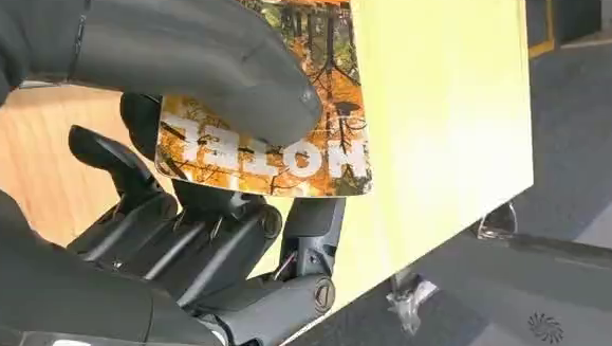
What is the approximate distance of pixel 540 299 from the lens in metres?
1.235

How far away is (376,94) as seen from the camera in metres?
0.352

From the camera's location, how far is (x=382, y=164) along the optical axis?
14.24 inches

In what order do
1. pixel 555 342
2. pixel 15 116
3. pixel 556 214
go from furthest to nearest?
1. pixel 556 214
2. pixel 555 342
3. pixel 15 116

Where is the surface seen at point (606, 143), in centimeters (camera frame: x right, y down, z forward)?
(189.6, -18.7, 290.7)

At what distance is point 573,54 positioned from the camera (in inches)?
98.22

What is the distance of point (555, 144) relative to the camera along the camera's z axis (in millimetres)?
2409

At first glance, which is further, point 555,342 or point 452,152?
point 555,342

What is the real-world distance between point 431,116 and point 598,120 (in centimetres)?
293.9

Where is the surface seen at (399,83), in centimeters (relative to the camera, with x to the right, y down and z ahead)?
(7.4, -7.2, 37.0)

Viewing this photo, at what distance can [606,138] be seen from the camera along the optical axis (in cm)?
291.9

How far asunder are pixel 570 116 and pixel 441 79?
2504mm

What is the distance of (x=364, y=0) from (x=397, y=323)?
149.0 centimetres

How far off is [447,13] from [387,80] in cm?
10.6

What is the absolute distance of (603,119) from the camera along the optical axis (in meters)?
2.857

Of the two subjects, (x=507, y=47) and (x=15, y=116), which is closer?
(x=15, y=116)

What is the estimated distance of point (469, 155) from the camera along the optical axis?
0.456 m
